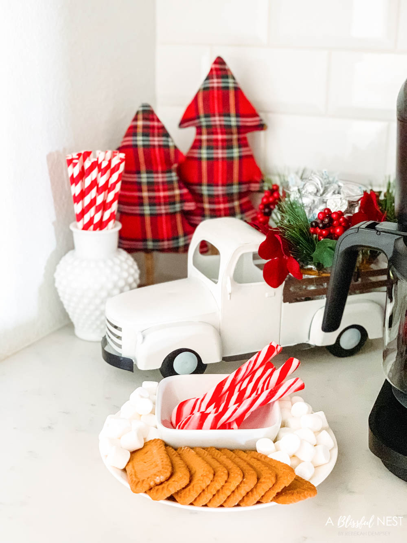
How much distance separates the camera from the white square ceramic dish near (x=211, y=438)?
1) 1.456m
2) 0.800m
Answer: 2
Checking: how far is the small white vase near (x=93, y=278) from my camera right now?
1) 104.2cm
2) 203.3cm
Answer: 1
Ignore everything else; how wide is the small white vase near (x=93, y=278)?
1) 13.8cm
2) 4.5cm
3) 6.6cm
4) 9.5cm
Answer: 4
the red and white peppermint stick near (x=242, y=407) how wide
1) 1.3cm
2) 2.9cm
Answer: 1
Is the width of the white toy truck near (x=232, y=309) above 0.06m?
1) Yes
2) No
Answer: 1
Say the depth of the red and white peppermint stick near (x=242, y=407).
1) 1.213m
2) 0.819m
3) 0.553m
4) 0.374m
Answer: 2
